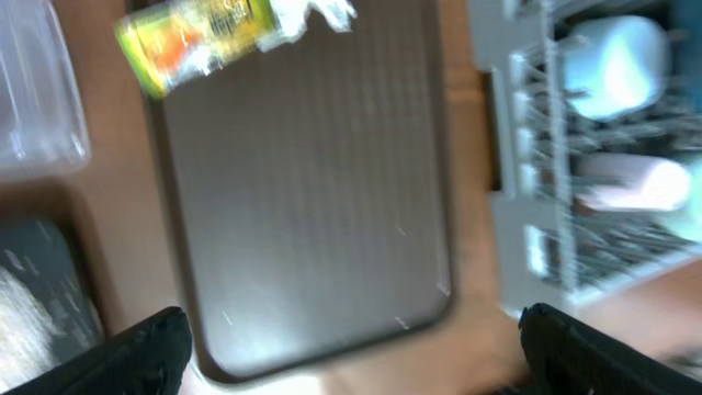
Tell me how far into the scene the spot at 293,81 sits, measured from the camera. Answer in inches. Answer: approximately 14 inches
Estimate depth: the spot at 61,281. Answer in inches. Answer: approximately 12 inches
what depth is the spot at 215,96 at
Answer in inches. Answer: approximately 13 inches
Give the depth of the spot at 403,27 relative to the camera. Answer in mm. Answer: approximately 388 millimeters
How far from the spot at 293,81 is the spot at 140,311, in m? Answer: approximately 0.26 meters
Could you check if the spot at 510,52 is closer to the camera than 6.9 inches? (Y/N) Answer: N
